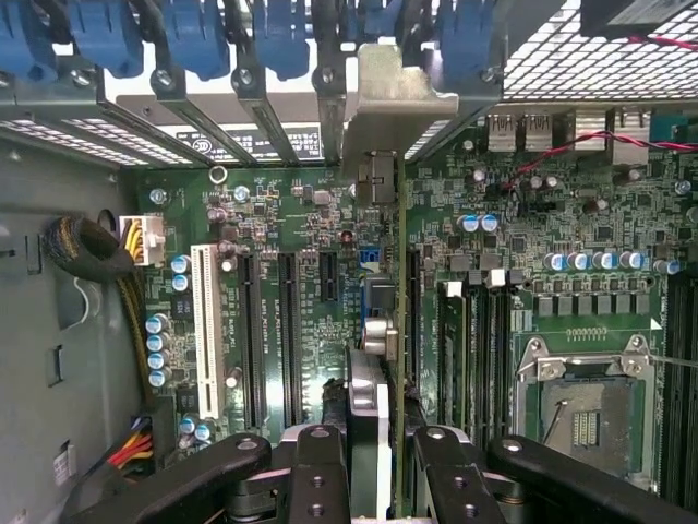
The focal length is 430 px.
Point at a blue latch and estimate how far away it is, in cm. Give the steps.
Pixel: (197, 38)
Edge pixels: (168, 43), (223, 32)
Apparent size = sqrt((223 - 168)^2 + (43 - 32)^2) = 56 px
Physical size ≈ 1.2 cm
Distance from the camera = focal length * physical size / apparent size = 430 * 1.2 / 56 = 9.2 cm
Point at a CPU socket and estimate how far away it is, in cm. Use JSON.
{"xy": [584, 409], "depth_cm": 22.8}
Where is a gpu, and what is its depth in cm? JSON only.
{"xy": [370, 403], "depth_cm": 12.2}
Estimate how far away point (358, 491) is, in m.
0.119
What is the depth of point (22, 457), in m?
0.143
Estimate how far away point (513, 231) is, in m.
0.222
